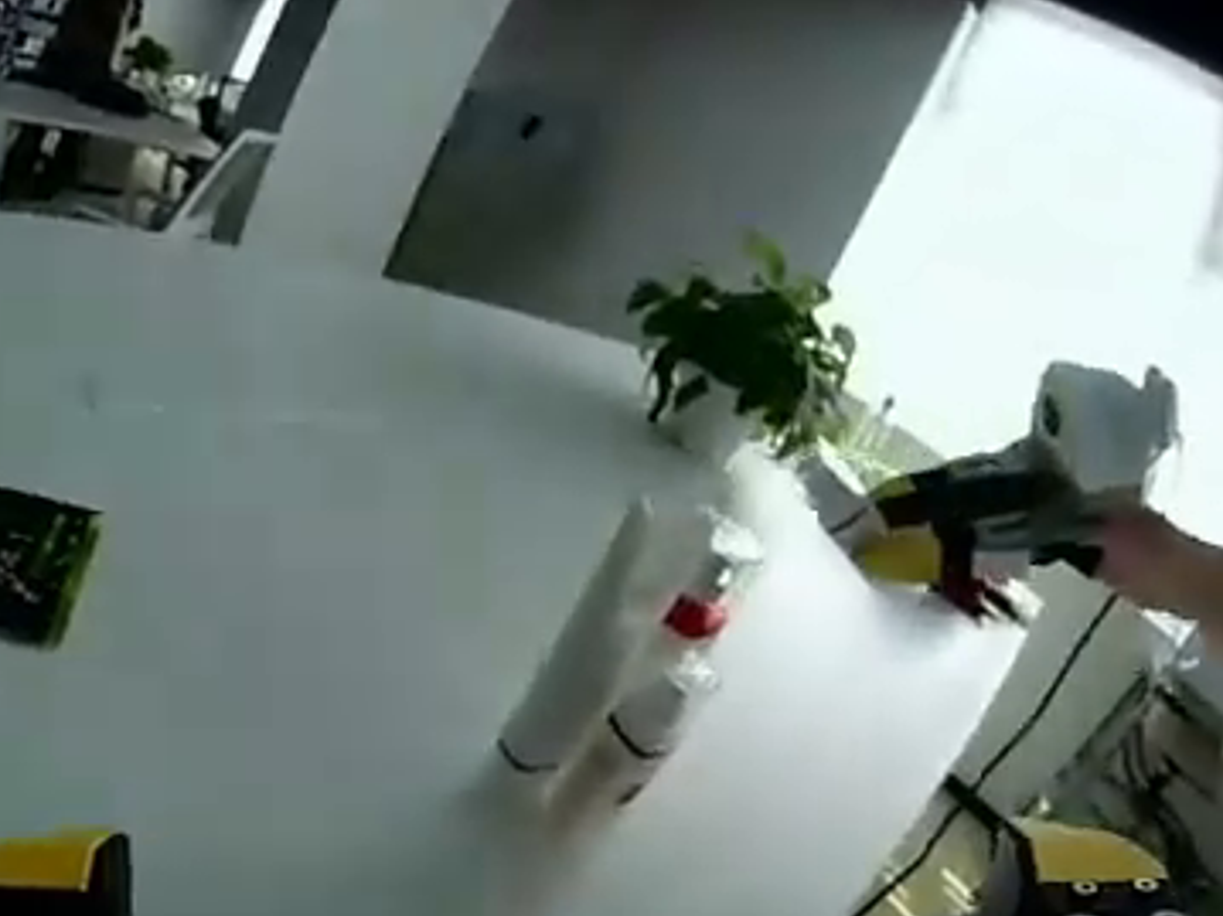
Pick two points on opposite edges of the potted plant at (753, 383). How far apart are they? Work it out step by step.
Real size ≈ 30.1 cm
Endpoints: (711, 279), (781, 453)
Apparent size = √((781 - 711)² + (453 - 279)²) = 188 px
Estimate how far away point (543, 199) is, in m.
3.26
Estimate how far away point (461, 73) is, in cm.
266.6
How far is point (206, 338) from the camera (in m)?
0.69
